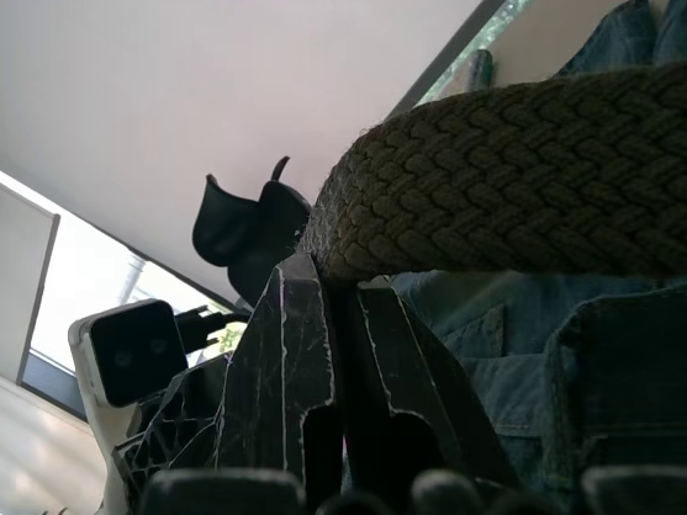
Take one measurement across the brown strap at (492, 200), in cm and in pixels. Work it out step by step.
Actual span ~ 2.7 cm
Endpoints: (491, 89), (494, 270)
Span in pixels = sqrt((494 - 491)**2 + (270 - 89)**2) = 181 px
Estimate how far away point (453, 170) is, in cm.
6.8
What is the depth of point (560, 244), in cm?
6.2
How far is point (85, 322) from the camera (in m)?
0.220
